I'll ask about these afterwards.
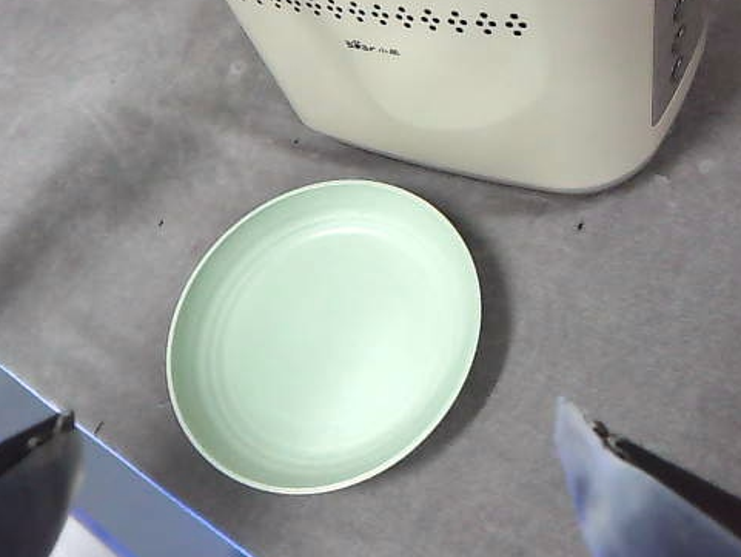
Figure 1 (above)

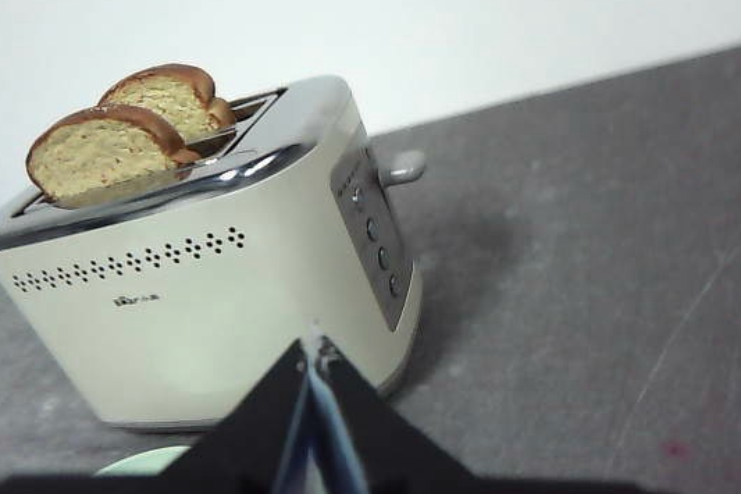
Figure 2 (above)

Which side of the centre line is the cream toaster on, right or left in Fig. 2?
Left
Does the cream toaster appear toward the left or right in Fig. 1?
Right
